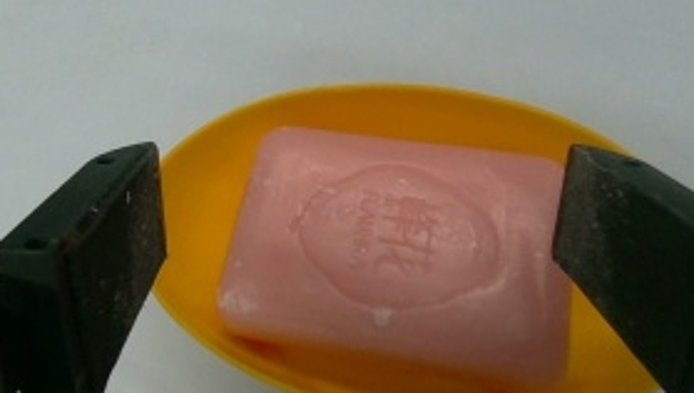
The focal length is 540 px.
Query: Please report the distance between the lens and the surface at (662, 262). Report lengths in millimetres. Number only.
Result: 76
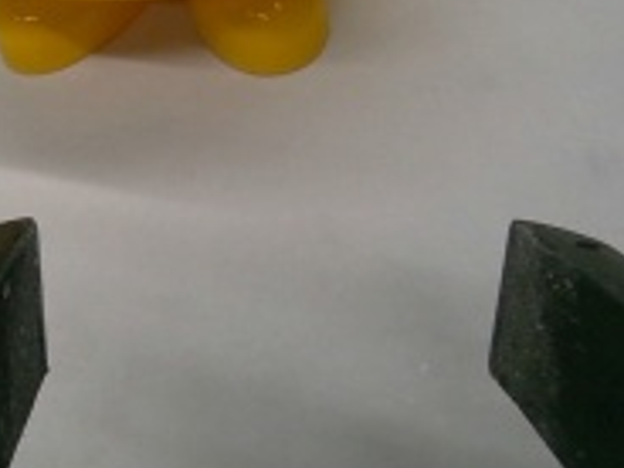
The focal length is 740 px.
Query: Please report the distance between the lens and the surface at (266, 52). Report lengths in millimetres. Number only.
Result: 176
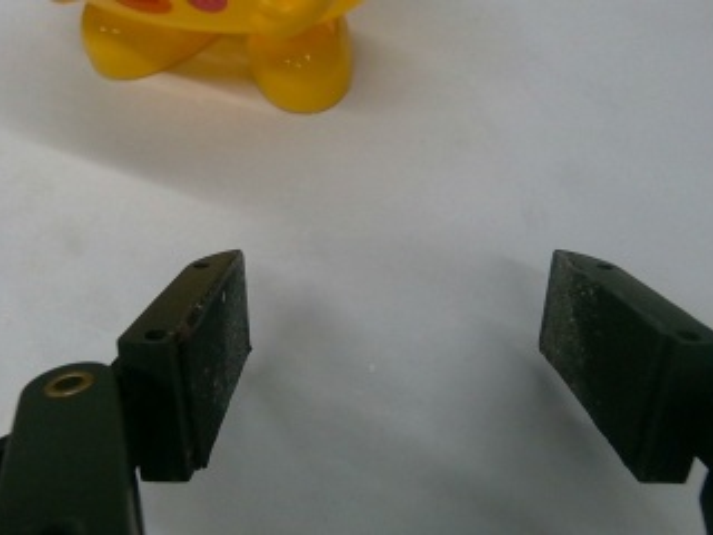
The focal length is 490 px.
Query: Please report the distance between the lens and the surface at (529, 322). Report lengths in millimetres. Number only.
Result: 116
